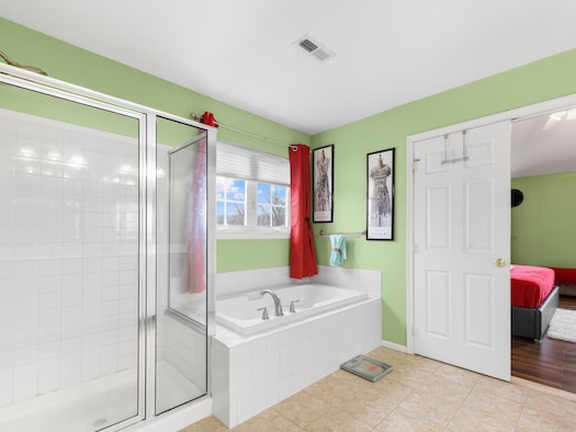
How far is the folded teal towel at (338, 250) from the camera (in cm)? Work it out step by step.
Edges: (337, 234), (337, 266)
Real span ≈ 36.0 cm
Span in the image = 266 − 234 = 32 px
Focal length ≈ 290 px
Depth = focal length × real span ÷ span in the image = 290 × 36.0 ÷ 32 = 326.2 cm
